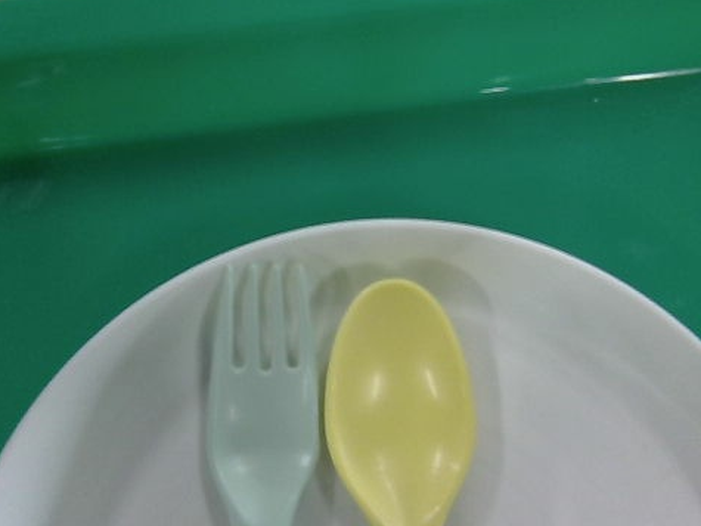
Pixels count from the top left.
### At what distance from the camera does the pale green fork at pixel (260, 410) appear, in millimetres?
Close to 152 millimetres.

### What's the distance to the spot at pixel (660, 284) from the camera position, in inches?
The spot at pixel (660, 284) sits about 6.5 inches away.

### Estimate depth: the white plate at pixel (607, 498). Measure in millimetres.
I'd estimate 151 millimetres.

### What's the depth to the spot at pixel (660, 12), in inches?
I'd say 6.0 inches.

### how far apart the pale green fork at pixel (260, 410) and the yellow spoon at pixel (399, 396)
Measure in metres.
About 0.031 metres, straight-line.

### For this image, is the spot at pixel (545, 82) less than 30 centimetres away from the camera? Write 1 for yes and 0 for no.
1

